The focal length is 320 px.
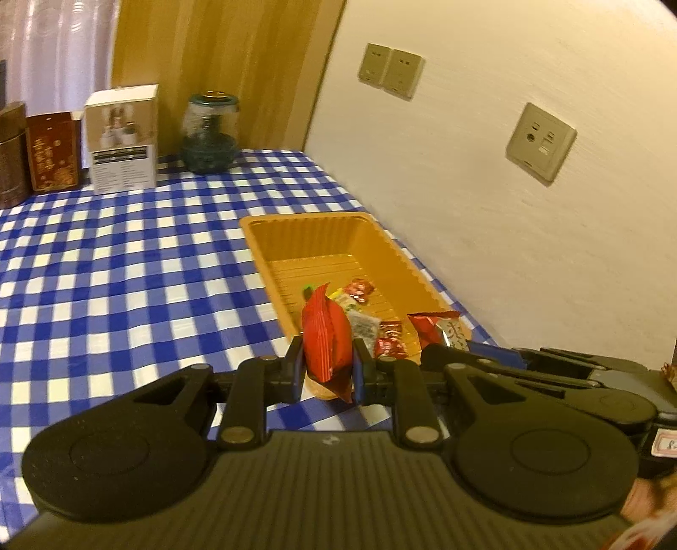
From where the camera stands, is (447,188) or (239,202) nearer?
(447,188)

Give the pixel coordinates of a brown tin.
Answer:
[11,157]

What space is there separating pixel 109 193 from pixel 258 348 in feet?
1.44

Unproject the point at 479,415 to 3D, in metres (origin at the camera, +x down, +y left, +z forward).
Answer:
(0.035, -0.036, 0.063)

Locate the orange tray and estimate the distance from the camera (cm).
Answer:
[313, 229], 46.7 cm

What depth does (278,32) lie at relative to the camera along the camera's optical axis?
0.56 metres

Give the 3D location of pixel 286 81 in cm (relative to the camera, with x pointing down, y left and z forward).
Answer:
(-44.9, 10.2, 66.1)

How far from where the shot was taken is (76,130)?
1.319 feet

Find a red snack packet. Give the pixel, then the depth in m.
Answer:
(326, 339), 0.126 m

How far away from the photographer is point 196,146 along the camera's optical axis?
0.56 m

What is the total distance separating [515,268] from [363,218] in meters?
0.25

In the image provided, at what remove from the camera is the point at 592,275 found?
301 mm

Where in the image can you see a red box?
[53, 152]

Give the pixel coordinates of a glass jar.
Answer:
(210, 133)

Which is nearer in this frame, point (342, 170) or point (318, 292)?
point (318, 292)

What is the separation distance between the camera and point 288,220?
0.44 metres

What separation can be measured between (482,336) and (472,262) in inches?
4.71

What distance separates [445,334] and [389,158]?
46.7 cm

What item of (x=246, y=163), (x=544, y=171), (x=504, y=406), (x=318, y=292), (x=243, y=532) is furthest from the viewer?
(x=246, y=163)

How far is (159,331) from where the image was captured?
322 mm

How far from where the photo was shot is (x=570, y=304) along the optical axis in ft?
1.09

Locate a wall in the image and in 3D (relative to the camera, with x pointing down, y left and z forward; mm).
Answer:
[508,212], at (-80, -259, 398)

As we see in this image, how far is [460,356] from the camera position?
0.17m
